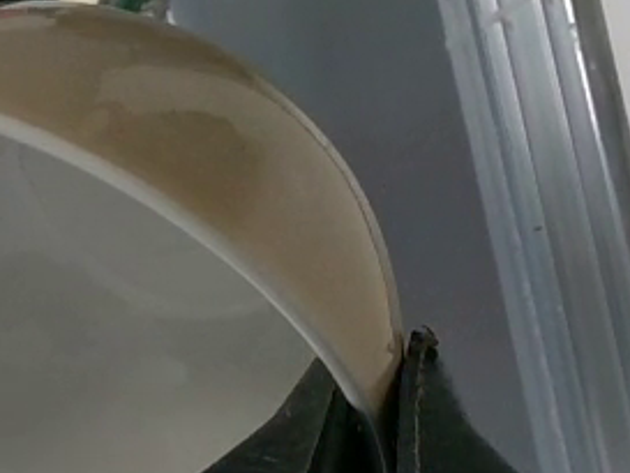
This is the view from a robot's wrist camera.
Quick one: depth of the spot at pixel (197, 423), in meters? Its depth is about 0.184 meters.
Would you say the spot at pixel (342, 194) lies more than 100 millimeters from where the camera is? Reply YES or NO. YES
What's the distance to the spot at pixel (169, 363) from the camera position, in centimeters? It's roughly 18.6 centimeters from the lens.
